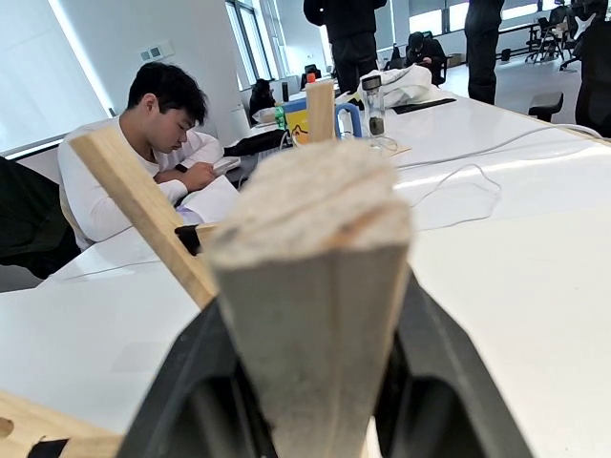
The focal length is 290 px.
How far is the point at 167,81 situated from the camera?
3.062ft

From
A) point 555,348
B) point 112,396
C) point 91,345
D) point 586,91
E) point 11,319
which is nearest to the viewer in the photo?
point 555,348

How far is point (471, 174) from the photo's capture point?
576 millimetres

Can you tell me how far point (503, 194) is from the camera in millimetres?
480

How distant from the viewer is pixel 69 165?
803 mm

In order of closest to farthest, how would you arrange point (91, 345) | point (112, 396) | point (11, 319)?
point (112, 396) < point (91, 345) < point (11, 319)

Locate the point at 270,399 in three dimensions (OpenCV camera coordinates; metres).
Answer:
(-0.009, 0.033, 0.062)

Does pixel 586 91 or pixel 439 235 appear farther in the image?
pixel 586 91

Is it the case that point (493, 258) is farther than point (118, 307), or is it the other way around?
point (118, 307)

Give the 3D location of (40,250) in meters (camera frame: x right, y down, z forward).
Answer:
(-0.981, 0.030, 1.050)

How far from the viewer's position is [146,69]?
0.93 m

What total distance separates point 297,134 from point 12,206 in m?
1.25

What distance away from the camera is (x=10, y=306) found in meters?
0.56

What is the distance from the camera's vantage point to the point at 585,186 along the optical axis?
1.439ft

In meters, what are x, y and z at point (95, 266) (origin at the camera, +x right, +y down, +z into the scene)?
(-0.467, 0.053, 0.632)

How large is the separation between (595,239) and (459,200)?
7.50 inches

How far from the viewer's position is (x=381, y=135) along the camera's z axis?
96.6 cm

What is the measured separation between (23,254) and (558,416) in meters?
1.46

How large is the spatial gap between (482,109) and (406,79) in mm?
440

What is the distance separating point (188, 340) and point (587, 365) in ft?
0.99

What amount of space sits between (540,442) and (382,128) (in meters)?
0.95

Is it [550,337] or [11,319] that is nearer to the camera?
[550,337]

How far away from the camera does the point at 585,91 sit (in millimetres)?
1077
